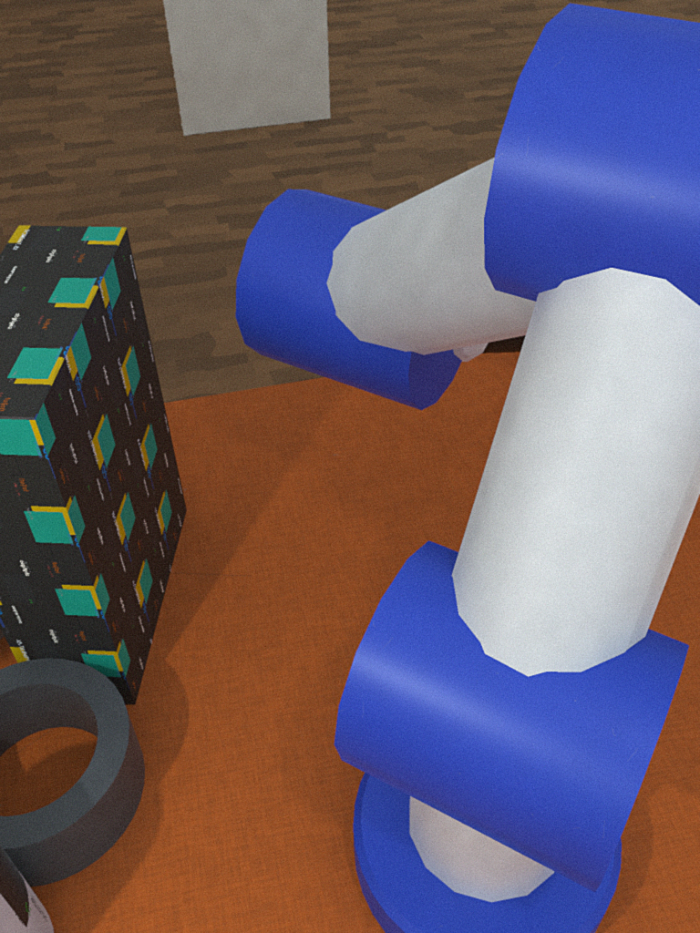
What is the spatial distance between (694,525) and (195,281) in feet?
6.18

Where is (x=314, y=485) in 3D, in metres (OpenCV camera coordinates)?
(-0.027, 0.014, 0.674)

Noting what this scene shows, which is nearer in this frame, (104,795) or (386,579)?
(104,795)

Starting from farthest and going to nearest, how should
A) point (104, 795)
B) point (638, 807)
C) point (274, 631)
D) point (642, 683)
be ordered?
point (274, 631) > point (638, 807) > point (104, 795) > point (642, 683)

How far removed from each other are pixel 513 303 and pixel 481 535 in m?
0.10

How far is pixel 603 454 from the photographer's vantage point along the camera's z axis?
11.94 inches

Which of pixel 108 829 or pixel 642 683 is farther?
pixel 108 829

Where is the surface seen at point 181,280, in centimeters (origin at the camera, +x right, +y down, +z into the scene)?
(-44.2, -49.0, 232.9)

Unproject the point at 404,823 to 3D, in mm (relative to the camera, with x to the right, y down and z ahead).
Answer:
(28, 182, 452)

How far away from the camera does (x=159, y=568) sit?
1.926 feet

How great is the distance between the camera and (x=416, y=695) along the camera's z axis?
336 millimetres

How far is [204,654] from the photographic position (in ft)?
1.86

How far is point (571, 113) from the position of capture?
282 mm

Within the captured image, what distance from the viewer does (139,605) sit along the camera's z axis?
544 millimetres

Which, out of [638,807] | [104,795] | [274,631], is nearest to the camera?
[104,795]

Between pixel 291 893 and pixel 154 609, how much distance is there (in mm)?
199

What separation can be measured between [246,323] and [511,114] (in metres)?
0.25

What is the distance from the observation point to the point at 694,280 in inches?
11.09

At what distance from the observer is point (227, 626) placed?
58.2cm

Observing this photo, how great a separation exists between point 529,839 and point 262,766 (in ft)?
0.72

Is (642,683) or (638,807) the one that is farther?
(638,807)

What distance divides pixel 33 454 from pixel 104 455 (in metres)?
0.08

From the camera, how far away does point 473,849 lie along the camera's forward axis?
389mm
